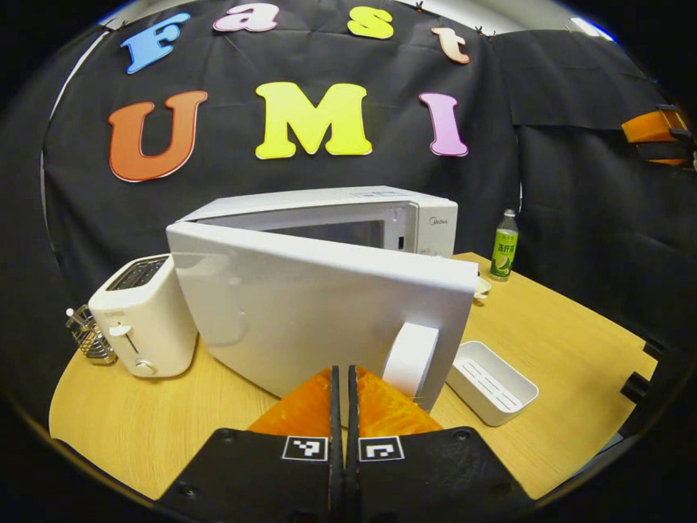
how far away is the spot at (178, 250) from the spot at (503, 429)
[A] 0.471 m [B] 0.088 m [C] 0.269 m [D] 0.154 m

A

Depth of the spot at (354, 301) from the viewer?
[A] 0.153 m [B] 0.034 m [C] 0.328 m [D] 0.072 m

A

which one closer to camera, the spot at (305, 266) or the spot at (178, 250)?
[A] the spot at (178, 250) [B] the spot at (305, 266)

B

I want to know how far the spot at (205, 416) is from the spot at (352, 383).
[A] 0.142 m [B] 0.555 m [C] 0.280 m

C

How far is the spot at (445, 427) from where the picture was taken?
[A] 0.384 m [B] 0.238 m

B

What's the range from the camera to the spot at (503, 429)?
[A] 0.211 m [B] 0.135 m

A

